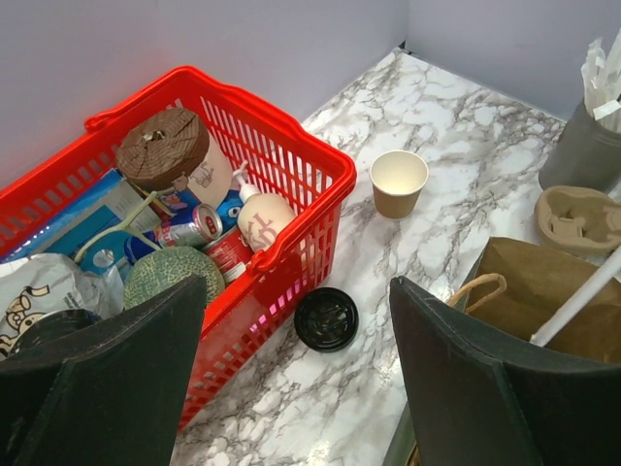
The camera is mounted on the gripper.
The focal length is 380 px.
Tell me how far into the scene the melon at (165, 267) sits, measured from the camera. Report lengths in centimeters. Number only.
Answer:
44.4
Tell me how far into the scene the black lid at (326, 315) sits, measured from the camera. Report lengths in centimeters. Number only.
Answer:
54.4
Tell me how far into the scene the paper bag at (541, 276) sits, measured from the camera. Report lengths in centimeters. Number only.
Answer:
30.7
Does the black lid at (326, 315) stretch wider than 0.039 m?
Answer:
Yes
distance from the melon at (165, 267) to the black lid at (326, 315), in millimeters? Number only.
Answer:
230
